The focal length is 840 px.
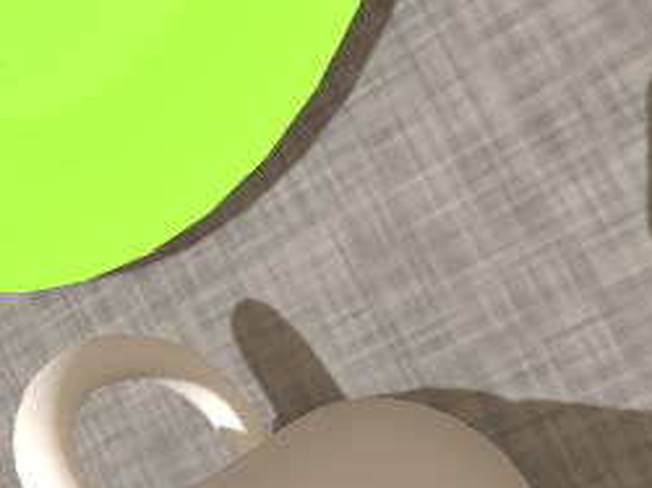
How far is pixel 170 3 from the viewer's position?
0.736 ft

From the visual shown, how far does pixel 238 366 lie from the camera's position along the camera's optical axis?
0.740 feet

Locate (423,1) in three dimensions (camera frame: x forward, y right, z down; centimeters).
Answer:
(20.9, 2.3, -5.8)

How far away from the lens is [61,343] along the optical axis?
9.53 inches

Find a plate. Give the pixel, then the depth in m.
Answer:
[53, 61], 0.235 m

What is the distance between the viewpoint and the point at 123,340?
170mm

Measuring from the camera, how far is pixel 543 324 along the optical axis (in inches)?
7.98

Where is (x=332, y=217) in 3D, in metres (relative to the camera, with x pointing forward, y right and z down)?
(0.217, 0.001, -0.006)

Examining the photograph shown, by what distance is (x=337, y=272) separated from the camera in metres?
0.217

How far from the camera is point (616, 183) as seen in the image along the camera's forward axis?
0.648 feet

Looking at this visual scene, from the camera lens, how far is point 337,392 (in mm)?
218
